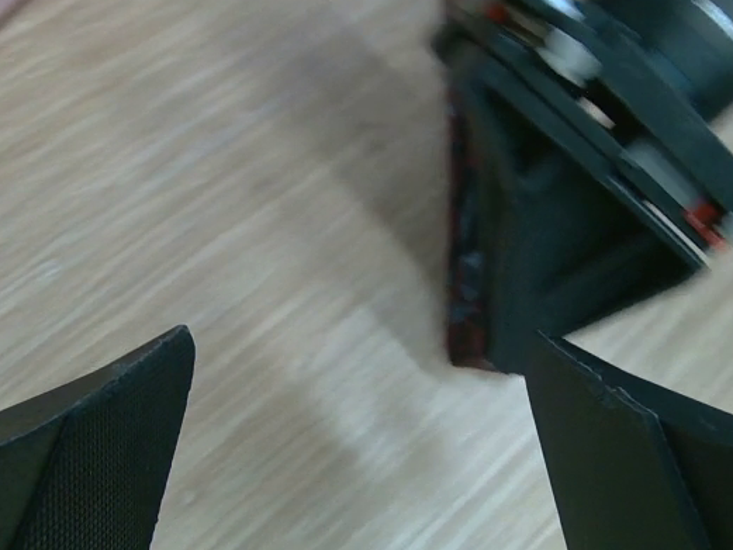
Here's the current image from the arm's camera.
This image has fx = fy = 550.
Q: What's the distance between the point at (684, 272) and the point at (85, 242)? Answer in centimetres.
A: roughly 22.7 cm
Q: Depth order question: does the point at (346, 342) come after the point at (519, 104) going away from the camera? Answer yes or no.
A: yes
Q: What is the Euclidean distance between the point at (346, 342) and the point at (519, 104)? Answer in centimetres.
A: roughly 13.3 cm
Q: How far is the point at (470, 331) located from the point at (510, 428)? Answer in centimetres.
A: roughly 4.9 cm
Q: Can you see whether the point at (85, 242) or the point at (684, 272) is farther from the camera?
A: the point at (85, 242)
